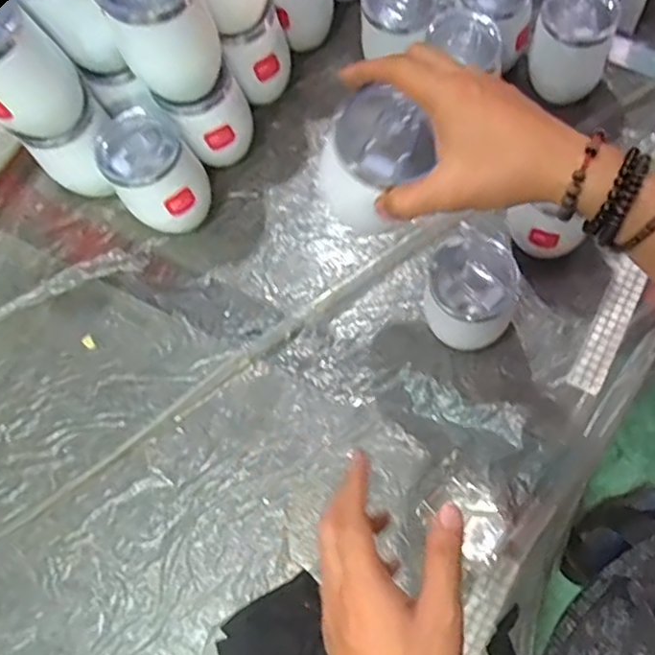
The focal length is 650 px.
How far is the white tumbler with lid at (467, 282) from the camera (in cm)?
62.0
